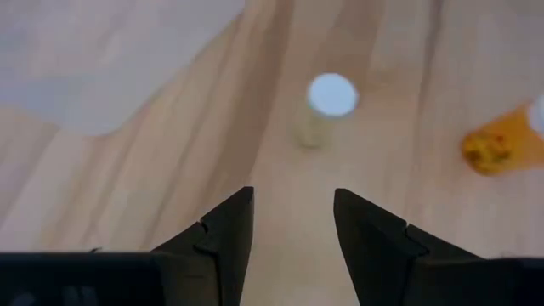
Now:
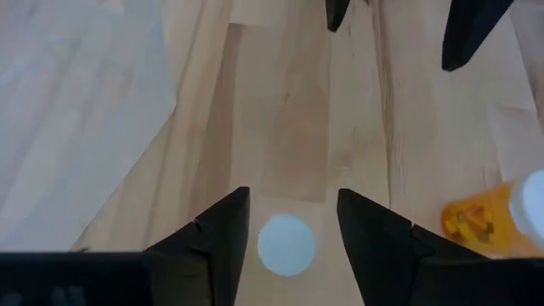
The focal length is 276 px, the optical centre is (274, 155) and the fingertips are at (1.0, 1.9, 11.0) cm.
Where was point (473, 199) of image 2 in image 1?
[492, 128]
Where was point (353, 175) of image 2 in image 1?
[387, 93]
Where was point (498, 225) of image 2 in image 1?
[515, 148]
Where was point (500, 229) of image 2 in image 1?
[517, 151]
